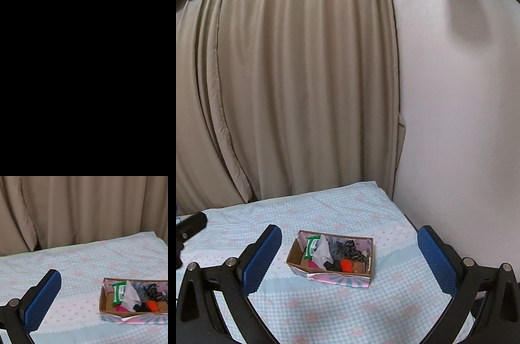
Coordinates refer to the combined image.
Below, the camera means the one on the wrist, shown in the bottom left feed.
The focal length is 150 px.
Relative to the camera, the cardboard box at (138,316) sits at a depth of fifty-four centimetres.
A string stretched from the white cloth at (130,294) to the orange ball at (151,305) would measure eleven centimetres.
The segment joining the green-and-white packet at (118,293) and the cardboard box at (138,316) has a length of thirteen centimetres.
From the lens, the green-and-white packet at (118,293) is about sixty-three centimetres away.
The image puts the white cloth at (130,294) at a depth of sixty-one centimetres.
